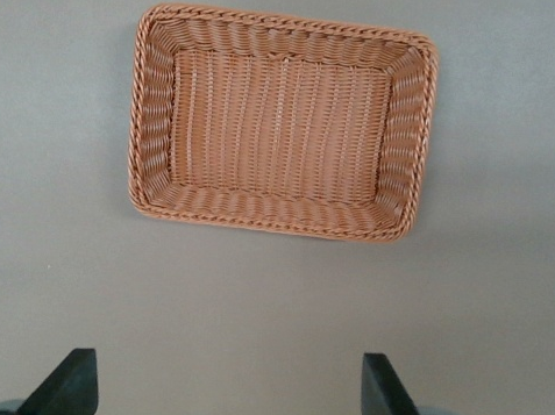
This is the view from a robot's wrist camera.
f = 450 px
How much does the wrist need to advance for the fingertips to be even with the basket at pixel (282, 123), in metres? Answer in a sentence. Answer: Moving straight along its axis, the tool tip reaches the level of the basket at pixel (282, 123) after 0.366 metres.
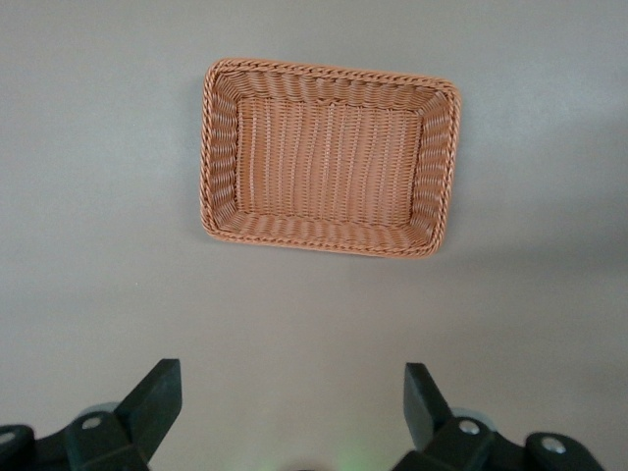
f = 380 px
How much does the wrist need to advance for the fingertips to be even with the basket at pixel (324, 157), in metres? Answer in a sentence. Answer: Moving straight along its axis, the tool tip reaches the level of the basket at pixel (324, 157) after 0.364 metres.
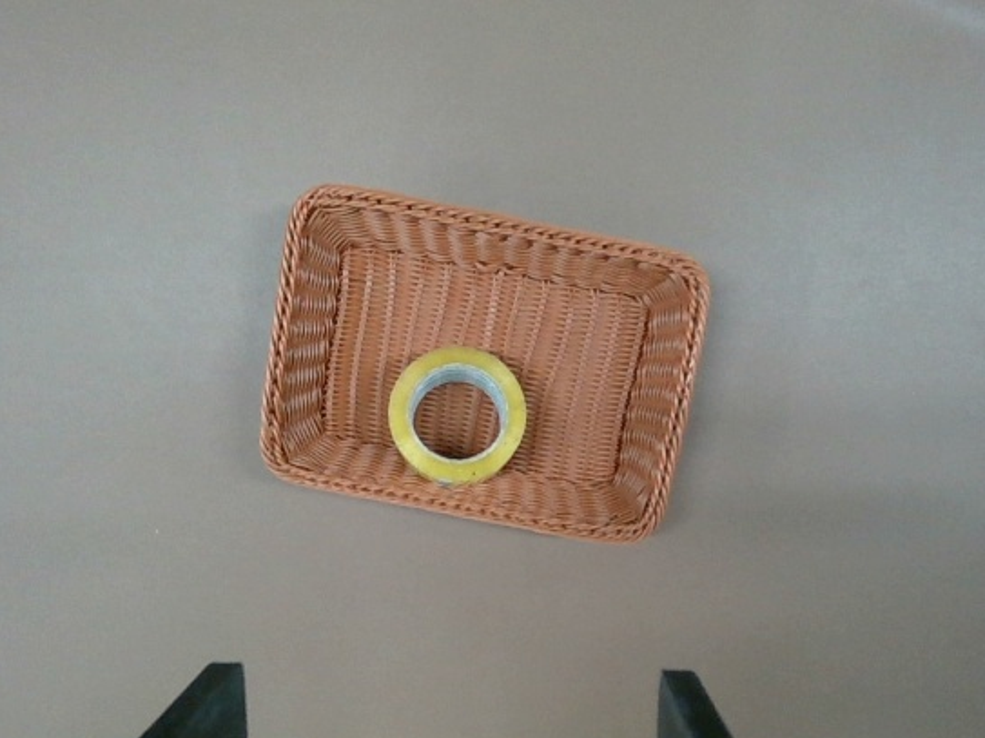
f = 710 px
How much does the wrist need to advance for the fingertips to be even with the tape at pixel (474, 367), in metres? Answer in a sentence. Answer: Moving straight along its axis, the tool tip reaches the level of the tape at pixel (474, 367) after 0.380 metres.
